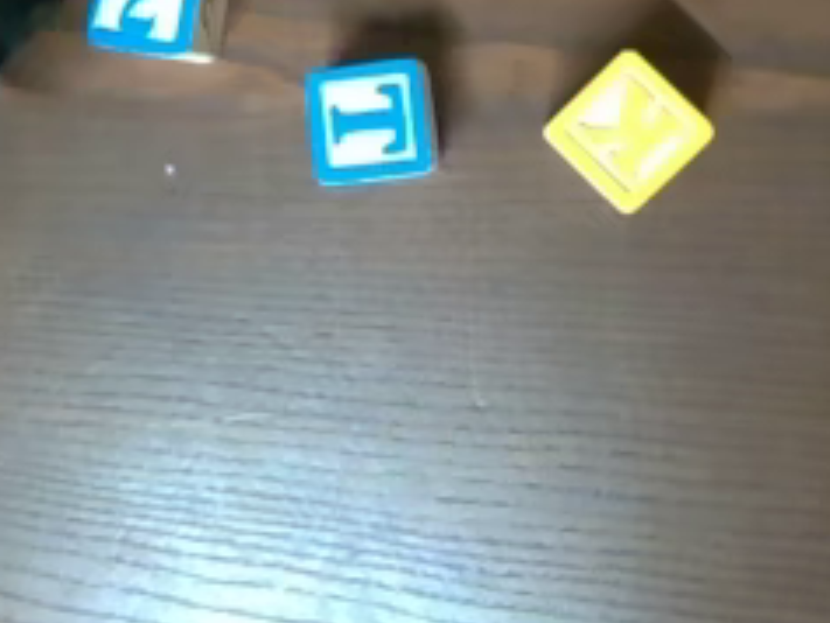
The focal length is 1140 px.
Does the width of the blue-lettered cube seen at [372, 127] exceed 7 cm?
No
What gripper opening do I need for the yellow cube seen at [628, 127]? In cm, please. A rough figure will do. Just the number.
3
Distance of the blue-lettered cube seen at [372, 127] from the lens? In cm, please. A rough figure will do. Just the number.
29
